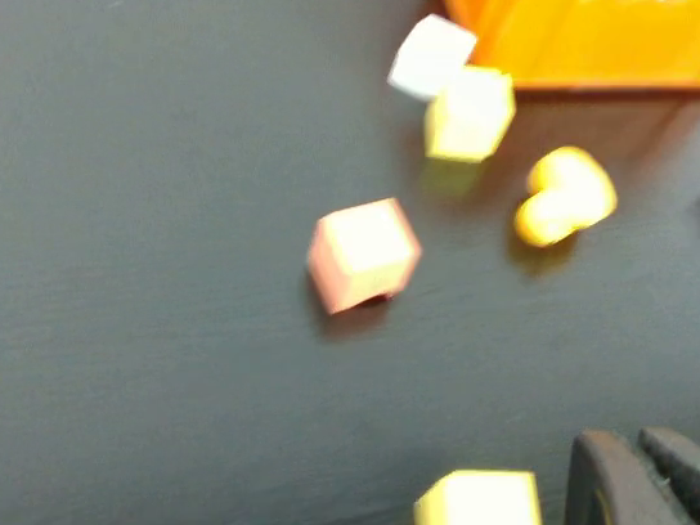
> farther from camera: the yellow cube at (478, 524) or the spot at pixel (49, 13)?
spot at pixel (49, 13)
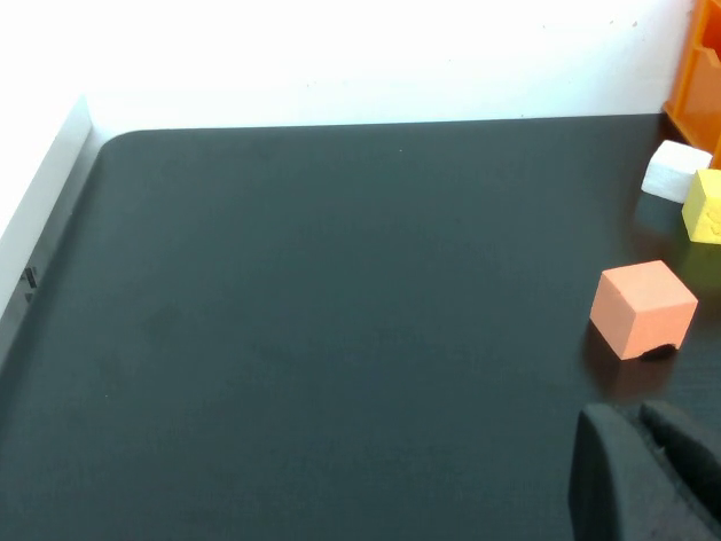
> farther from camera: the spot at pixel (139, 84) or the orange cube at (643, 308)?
spot at pixel (139, 84)
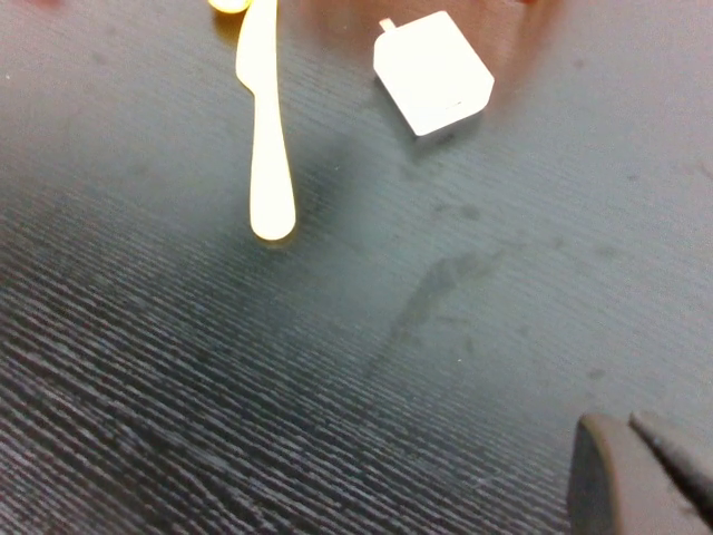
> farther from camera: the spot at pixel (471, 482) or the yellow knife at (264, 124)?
yellow knife at (264, 124)
